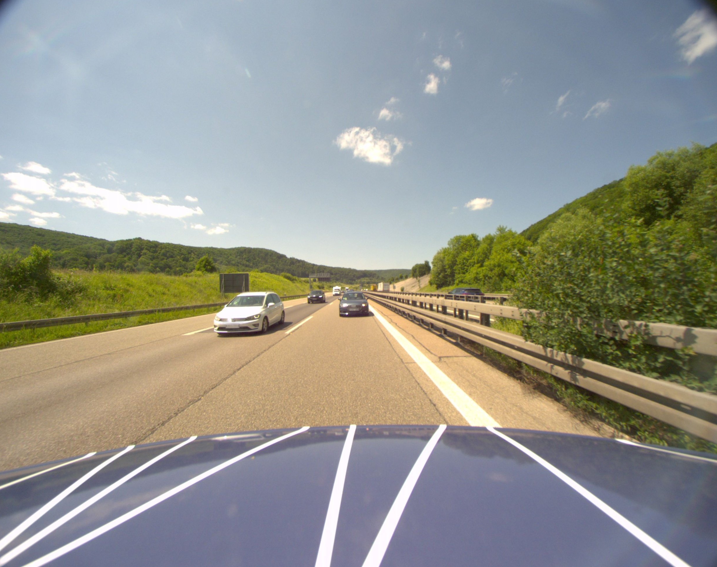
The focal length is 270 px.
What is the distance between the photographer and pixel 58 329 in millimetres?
10389

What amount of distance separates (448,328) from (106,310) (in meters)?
20.1

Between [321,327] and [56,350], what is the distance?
8939 millimetres

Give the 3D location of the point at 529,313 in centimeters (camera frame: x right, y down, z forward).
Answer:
(241, 43, 380)

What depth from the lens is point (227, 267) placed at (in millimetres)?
65461

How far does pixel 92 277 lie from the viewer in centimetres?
1860

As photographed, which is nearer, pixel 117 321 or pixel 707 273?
pixel 707 273

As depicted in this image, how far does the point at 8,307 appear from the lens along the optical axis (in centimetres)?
1166

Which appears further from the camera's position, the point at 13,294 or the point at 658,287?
the point at 13,294

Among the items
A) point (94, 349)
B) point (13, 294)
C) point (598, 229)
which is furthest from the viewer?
point (598, 229)

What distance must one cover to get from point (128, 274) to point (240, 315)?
2365cm

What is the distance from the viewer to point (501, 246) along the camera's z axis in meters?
47.8

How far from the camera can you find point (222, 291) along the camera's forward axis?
31759 mm

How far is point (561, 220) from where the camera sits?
2946 centimetres

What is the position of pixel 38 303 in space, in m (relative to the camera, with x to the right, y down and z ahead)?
(-16.12, 1.03, 13.01)

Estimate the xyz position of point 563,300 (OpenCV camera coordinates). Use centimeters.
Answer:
(244, 21, 322)

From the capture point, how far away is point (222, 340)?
9.26 m

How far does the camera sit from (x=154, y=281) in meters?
24.3

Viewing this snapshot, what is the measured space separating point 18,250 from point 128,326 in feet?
23.6

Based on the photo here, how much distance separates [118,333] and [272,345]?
9.34 m

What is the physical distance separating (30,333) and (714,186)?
135ft

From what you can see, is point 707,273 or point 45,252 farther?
point 45,252

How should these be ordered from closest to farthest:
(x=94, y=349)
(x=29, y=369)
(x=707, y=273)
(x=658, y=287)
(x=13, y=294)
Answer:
1. (x=658, y=287)
2. (x=707, y=273)
3. (x=29, y=369)
4. (x=94, y=349)
5. (x=13, y=294)
